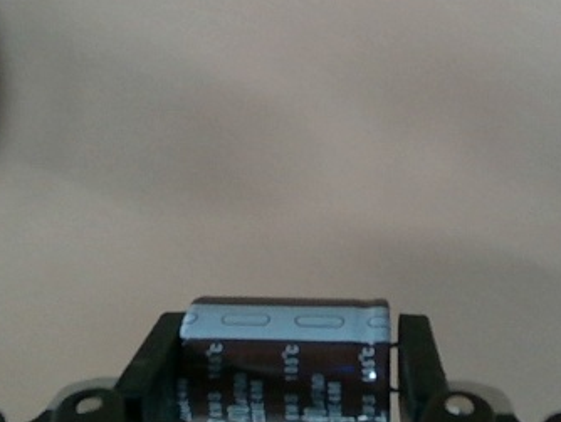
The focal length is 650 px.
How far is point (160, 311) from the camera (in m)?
0.260
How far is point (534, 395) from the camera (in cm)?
25.7
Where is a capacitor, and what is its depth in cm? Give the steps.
Position in the image: (269, 367)
Opposite edges: (180, 366), (388, 369)
Apparent size = sqrt((388 - 180)^2 + (369 - 366)^2) = 208 px
Actual size: about 4.5 cm
Distance from the camera = focal length * actual size / apparent size = 650 * 4.5 / 208 = 14.1 cm
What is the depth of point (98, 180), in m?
0.249
